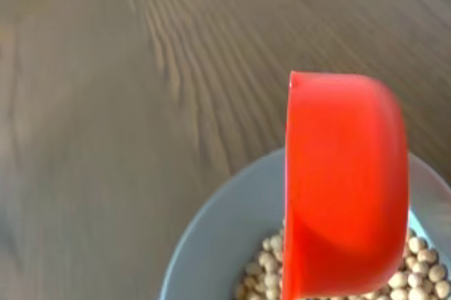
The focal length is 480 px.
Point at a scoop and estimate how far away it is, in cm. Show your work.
Location: (346, 136)
Endpoints: (285, 211), (408, 215)
Span in pixels = √((408 - 285)² + (215 - 211)²) = 123 px
Real span ≈ 2.6 cm
Distance = focal length · real span / span in pixels = 480 · 2.6 / 123 = 10.1 cm
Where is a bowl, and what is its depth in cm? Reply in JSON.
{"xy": [237, 217], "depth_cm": 21.5}
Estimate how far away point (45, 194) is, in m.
0.445
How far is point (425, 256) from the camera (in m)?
0.192
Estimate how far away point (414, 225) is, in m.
0.200
